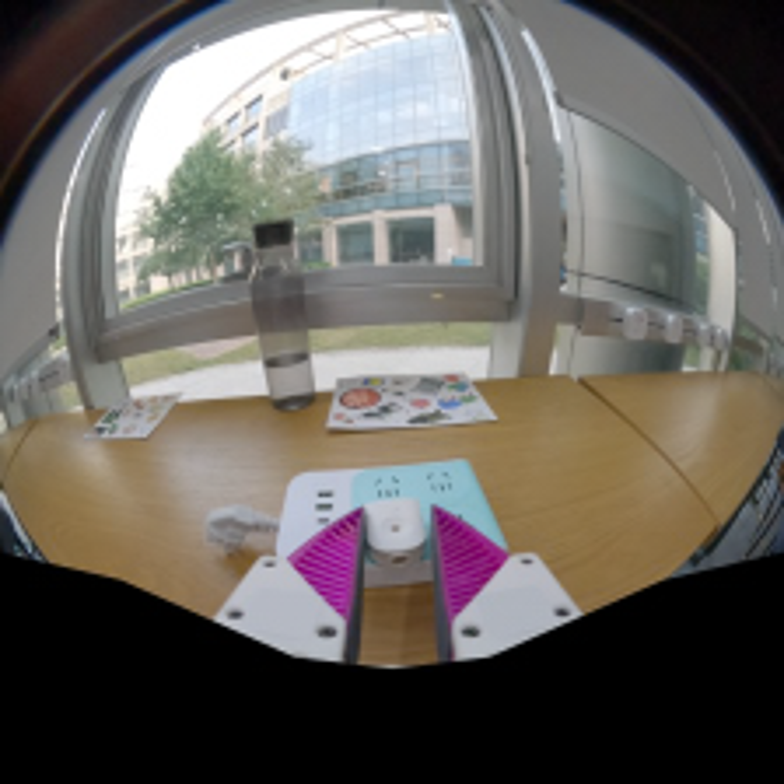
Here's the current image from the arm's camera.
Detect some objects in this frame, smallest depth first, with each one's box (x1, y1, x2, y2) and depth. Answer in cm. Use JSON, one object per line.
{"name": "white and teal power strip", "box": [276, 458, 508, 588], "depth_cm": 21.9}
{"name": "clear water bottle", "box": [248, 220, 315, 410], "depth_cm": 33.3}
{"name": "sticker sheet", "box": [326, 374, 497, 430], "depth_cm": 41.8}

